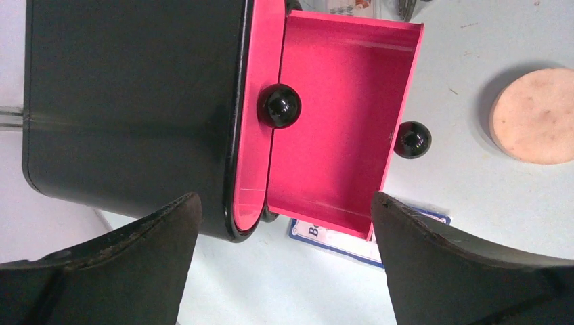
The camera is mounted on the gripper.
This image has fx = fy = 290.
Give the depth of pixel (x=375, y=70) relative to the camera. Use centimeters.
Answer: Close to 24.8 cm.
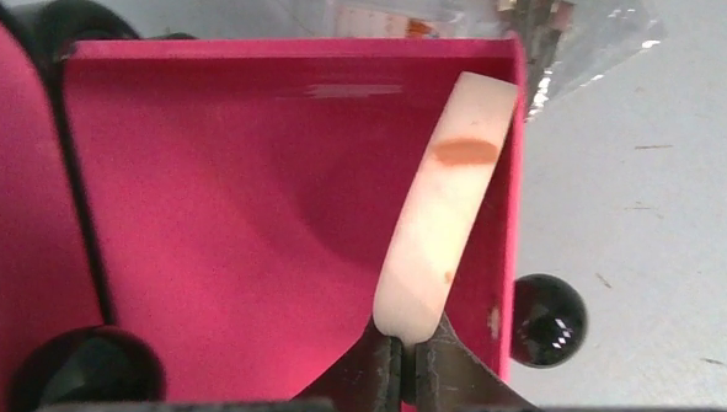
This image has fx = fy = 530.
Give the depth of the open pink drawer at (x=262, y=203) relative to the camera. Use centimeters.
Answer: Close to 19.1 cm.
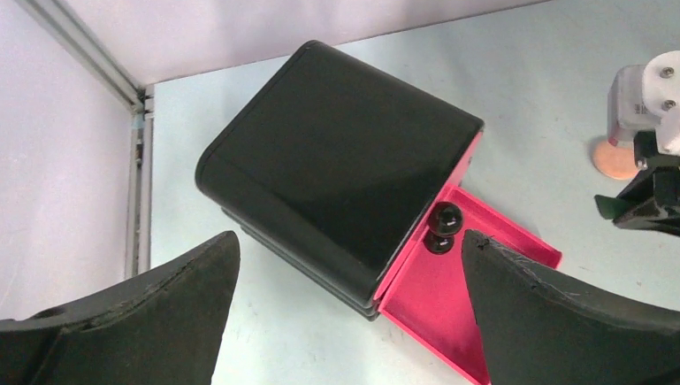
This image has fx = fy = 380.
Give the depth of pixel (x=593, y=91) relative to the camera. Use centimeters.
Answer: Close to 53.4 cm.
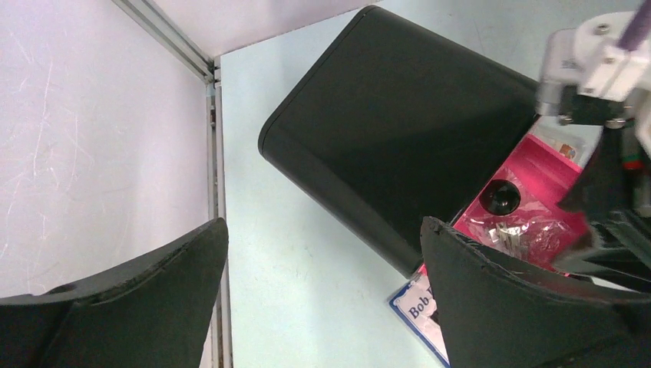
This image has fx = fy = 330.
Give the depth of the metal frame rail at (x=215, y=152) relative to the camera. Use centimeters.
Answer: Close to 59.2 cm.
